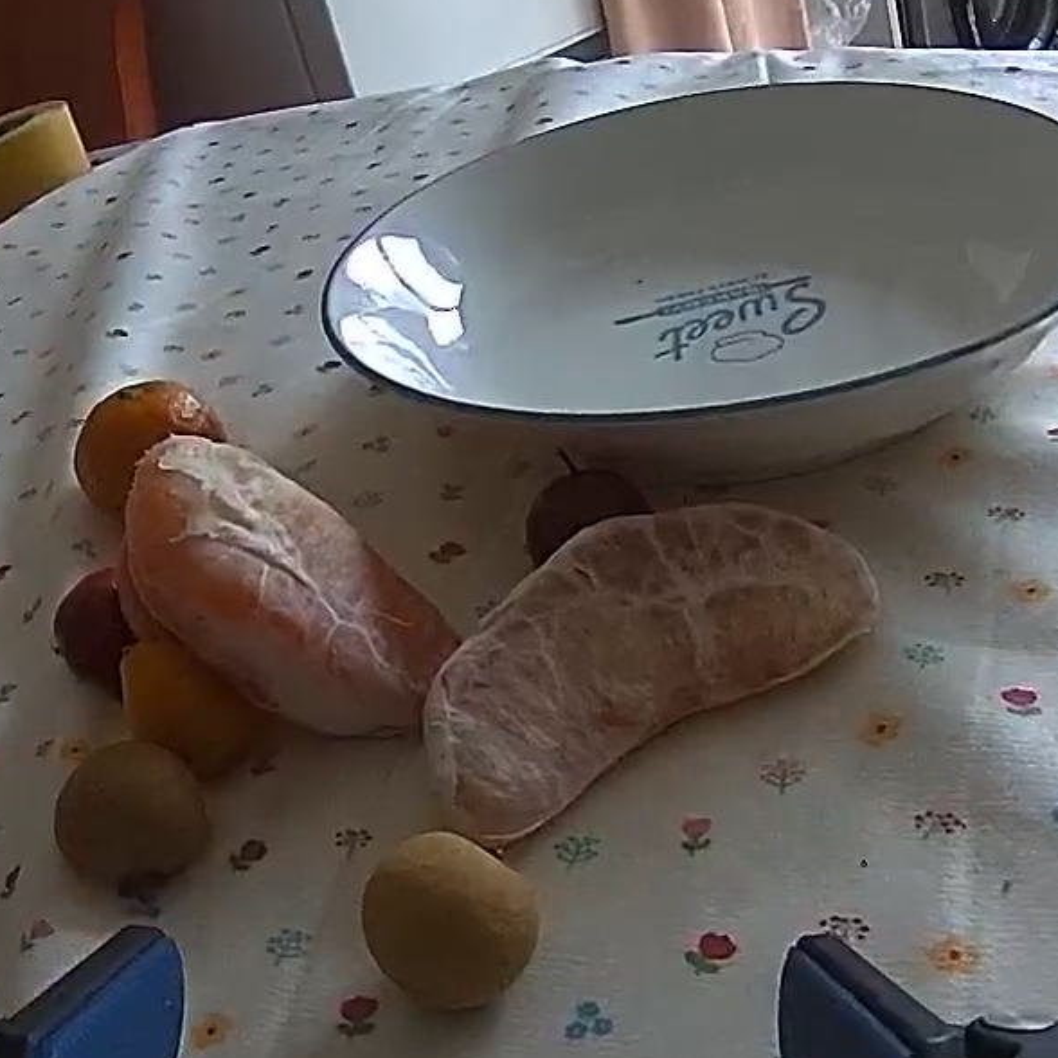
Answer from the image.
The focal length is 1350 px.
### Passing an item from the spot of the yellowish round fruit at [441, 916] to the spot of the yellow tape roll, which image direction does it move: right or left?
left

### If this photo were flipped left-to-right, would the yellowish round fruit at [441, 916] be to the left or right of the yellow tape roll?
left

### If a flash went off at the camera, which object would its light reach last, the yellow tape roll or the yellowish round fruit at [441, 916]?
the yellow tape roll

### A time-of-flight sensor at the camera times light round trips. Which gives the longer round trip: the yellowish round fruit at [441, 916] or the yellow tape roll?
the yellow tape roll

